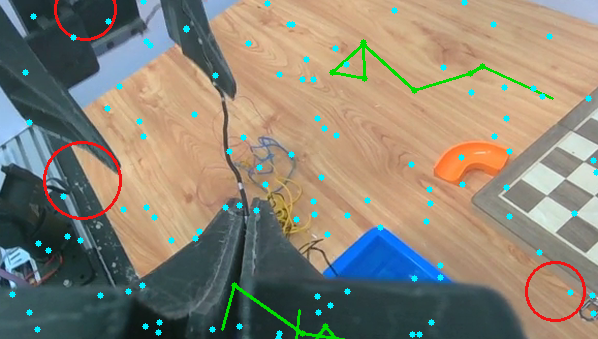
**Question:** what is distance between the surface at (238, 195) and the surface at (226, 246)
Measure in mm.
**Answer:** Approx. 525 mm.

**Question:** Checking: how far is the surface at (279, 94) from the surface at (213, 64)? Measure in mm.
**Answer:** Approx. 435 mm.

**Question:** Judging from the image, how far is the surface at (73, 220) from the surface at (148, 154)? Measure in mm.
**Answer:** Approx. 153 mm.

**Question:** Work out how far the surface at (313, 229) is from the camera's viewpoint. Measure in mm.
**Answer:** Approx. 563 mm.

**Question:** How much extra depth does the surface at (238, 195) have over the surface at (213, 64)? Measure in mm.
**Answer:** Approx. 337 mm.

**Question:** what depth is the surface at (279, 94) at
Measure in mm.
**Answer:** Approx. 712 mm.

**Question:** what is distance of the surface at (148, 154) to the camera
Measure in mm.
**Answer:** Approx. 706 mm.

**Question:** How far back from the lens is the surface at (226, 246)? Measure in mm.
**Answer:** Approx. 99 mm.

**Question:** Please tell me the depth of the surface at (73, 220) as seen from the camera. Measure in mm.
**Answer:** Approx. 663 mm.

